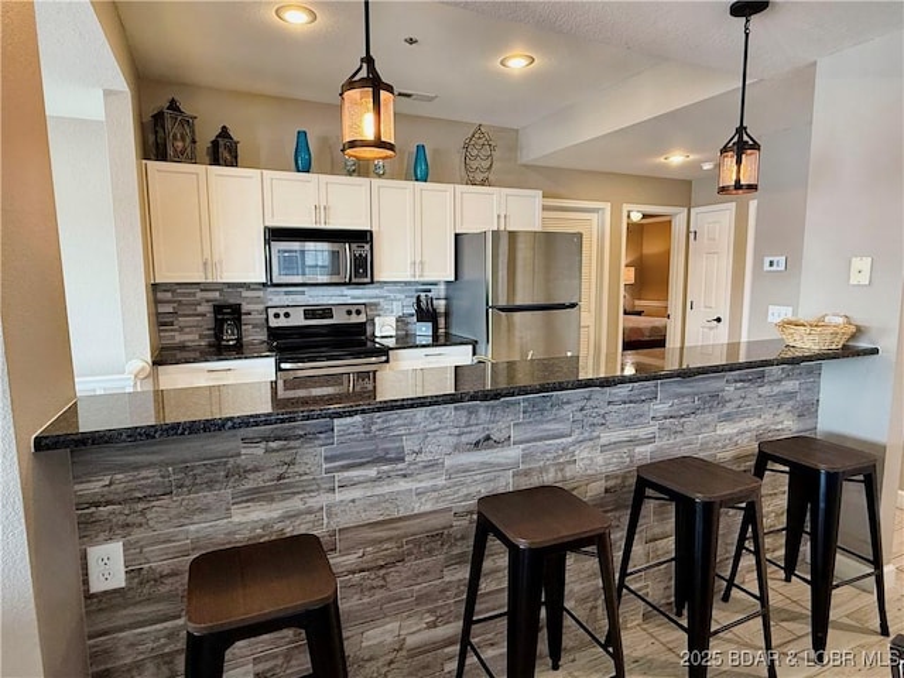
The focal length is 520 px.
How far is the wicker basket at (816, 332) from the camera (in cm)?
228.7
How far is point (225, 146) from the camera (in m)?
3.449
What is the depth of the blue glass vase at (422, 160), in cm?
400.8
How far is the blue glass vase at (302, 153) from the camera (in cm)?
362.3
